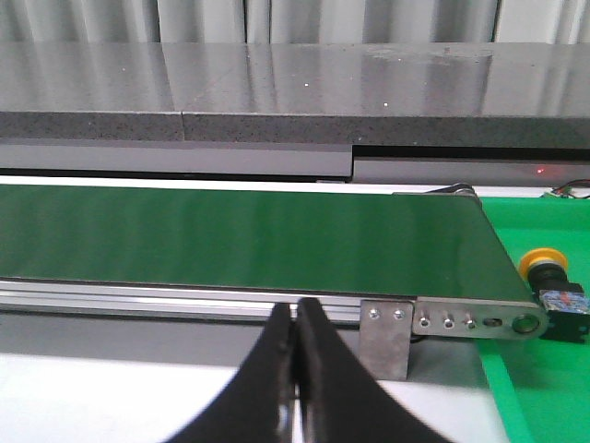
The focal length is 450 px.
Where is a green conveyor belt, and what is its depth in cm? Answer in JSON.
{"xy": [241, 240], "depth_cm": 35.3}
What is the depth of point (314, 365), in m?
0.083
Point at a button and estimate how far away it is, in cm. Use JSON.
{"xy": [548, 278], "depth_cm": 36.8}
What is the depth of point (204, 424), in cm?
6.5
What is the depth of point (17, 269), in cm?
32.4
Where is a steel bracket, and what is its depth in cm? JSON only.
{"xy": [386, 346], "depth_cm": 30.6}
